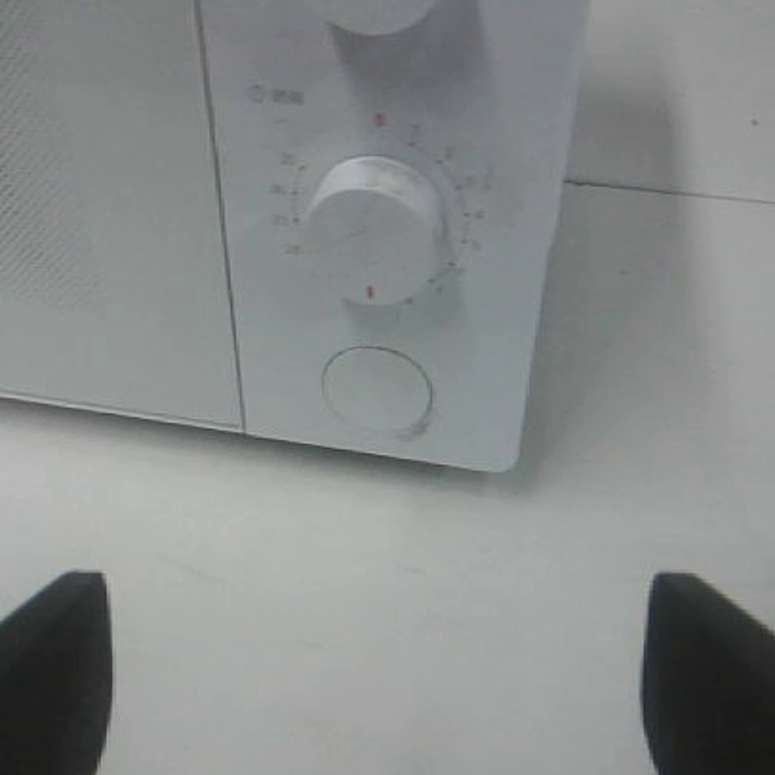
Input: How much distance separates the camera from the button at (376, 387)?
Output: around 30.2 centimetres
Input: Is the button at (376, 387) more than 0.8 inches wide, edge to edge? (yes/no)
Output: yes
